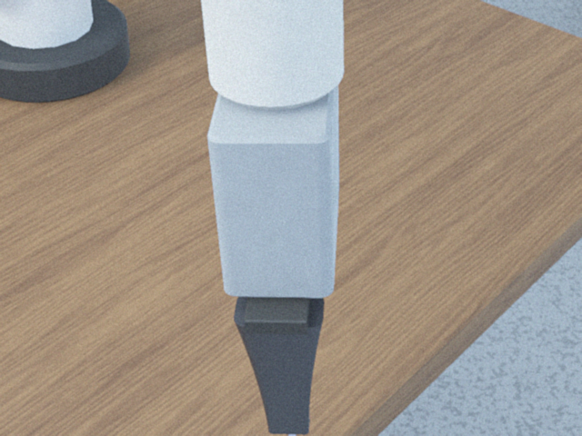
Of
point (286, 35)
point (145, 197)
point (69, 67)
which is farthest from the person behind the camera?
point (69, 67)

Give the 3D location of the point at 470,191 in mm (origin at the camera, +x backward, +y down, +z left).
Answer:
(-678, -19, -125)

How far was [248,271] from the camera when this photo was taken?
0.306 metres

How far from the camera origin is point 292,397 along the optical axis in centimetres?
34.1

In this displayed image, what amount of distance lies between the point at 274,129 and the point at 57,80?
50.3 centimetres

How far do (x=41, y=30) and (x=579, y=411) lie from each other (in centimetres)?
128.7

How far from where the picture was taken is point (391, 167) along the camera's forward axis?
0.699 metres

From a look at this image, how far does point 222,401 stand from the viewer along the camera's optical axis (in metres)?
0.530

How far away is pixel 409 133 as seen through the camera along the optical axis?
73.2cm

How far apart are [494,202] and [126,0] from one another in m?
0.412

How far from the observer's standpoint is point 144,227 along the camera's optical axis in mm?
644

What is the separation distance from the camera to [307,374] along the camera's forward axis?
1.085ft

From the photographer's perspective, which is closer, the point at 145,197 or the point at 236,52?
the point at 236,52

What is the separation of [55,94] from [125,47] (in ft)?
0.236

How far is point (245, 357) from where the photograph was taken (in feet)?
1.823

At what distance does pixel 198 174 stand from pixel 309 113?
410mm

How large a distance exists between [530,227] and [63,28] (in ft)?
1.255

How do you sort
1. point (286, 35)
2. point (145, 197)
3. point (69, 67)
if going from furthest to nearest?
point (69, 67), point (145, 197), point (286, 35)

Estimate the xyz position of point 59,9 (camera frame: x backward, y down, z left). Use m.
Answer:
(-0.742, -0.159, 0.176)

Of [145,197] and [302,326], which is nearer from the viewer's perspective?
[302,326]

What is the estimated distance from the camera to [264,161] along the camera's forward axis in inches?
11.04

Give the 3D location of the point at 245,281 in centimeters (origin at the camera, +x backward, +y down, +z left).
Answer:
(-30.8, 2.0, 1.4)

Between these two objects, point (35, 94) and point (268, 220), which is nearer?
point (268, 220)
